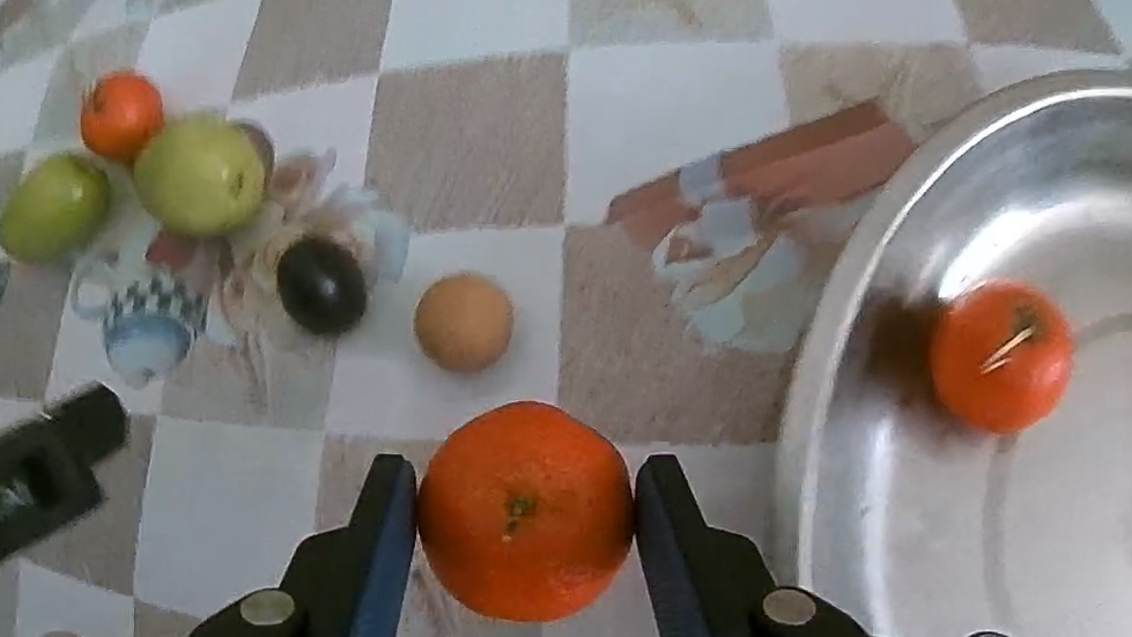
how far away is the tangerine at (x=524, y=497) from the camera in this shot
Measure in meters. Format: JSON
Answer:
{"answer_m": 0.111}
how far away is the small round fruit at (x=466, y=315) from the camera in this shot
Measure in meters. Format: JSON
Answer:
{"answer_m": 0.179}
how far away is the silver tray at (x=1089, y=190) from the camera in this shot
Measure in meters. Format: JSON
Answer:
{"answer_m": 0.156}
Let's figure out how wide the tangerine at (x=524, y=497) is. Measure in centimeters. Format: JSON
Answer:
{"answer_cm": 3.7}
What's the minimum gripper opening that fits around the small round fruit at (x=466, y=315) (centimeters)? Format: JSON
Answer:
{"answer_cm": 2.5}
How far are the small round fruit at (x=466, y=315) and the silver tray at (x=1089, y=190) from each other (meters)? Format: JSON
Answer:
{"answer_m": 0.185}
